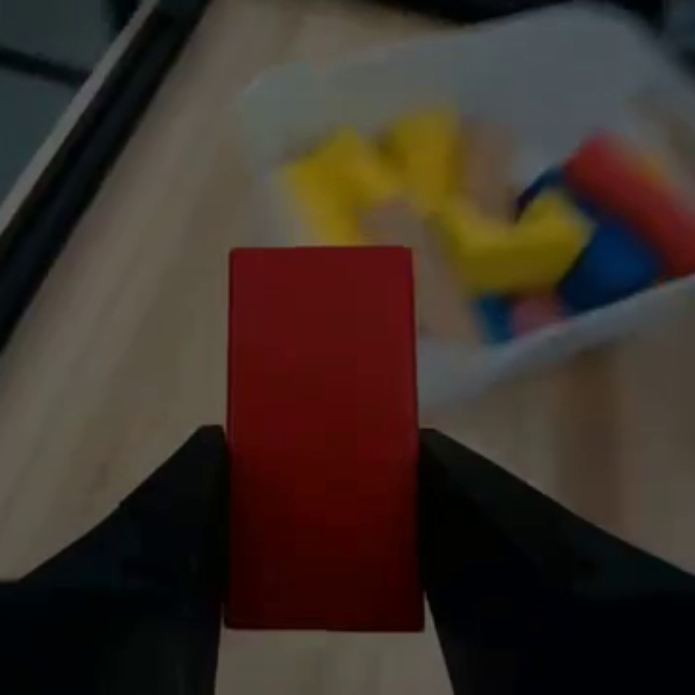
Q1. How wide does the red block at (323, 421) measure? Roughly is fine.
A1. 3 cm

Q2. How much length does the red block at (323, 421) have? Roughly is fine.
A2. 6 cm

